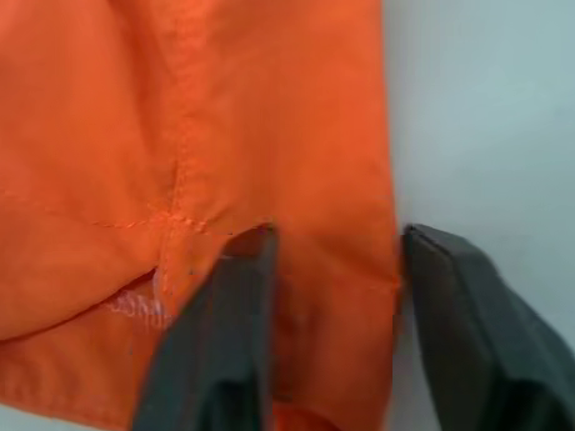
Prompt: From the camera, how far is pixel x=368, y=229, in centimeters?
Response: 9.6

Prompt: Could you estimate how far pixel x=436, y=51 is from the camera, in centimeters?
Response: 11.7

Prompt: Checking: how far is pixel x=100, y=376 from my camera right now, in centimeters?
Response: 9.4

